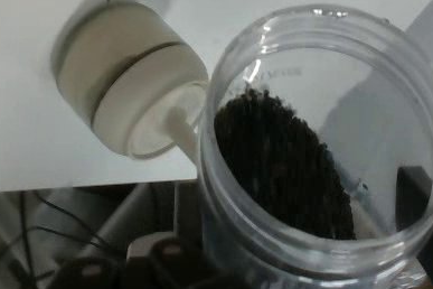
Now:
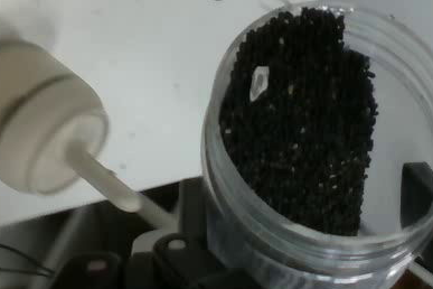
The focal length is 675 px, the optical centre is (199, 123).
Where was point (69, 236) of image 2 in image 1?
[123, 214]
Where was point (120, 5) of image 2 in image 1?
out of view
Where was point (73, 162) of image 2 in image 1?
[171, 130]
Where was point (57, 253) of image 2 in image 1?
[108, 228]
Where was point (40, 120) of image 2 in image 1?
[149, 83]
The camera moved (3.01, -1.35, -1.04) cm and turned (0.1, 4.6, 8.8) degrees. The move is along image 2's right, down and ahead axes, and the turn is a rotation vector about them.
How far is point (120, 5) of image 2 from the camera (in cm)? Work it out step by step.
Same point in image 1: out of view, so can't triangulate
Depth ~ 53.3 cm
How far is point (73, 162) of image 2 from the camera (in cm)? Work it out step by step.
Same point in image 1: (171, 130)
Lens distortion: small
With the camera's turn undone = (171, 130) rotated by (-0.1, -4.6, -8.8) degrees = (118, 140)
Disparity in x = 118 - 73 = 45 px
Pixels from centre = 118 - 199 = -81 px
Depth = (focal length * move right - pixels from centre * move ahead) / disparity = (675 * 3.01 - (-81) * (-1.04)) / 45 = (2031.75 - 84.24) / 45 = 1947.51 / 45 = 43.3 cm
